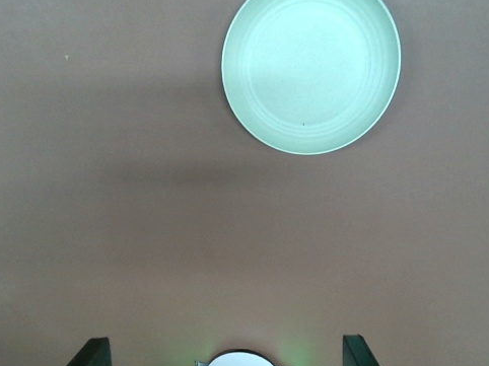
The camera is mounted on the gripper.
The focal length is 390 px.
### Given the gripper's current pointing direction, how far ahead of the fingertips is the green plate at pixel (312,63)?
Roughly 14.7 inches.

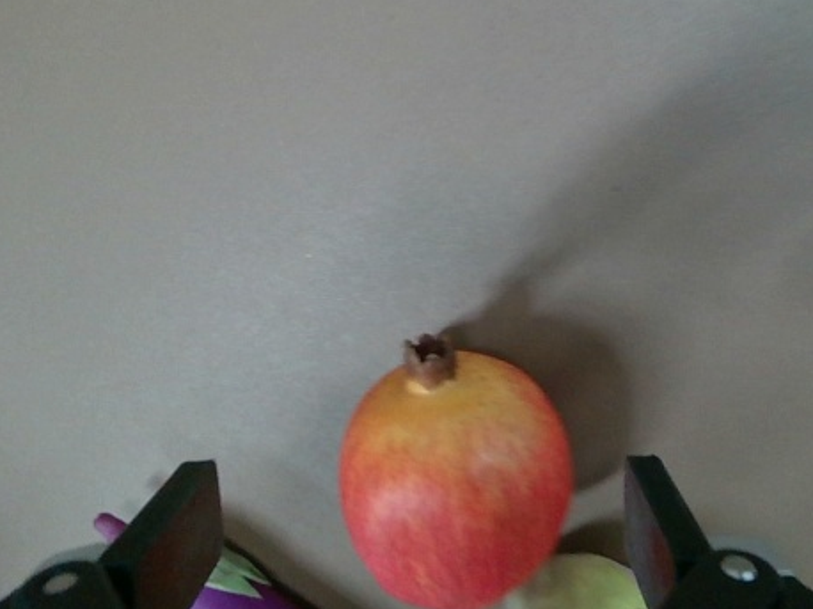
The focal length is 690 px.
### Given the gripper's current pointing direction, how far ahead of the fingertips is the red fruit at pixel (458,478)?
Roughly 0.7 inches.

